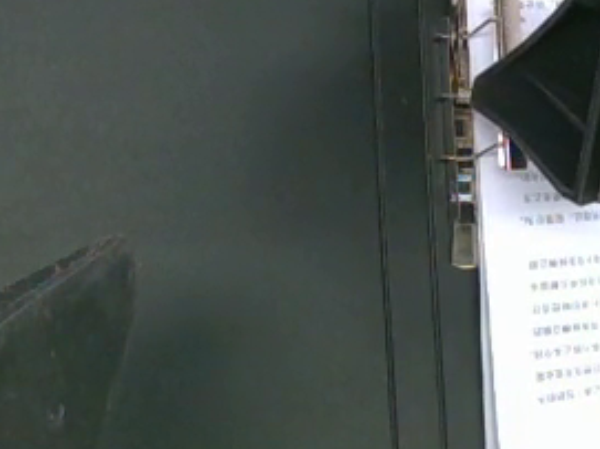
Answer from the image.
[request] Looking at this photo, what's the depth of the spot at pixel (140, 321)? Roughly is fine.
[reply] 32 centimetres.
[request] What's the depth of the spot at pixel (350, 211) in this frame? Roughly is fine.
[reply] 33 centimetres.
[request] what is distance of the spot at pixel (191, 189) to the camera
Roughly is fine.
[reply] 32 centimetres.
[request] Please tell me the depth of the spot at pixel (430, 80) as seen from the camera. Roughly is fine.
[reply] 34 centimetres.
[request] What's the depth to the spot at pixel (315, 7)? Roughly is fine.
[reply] 33 centimetres.
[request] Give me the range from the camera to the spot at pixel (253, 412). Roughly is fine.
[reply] 32 centimetres.
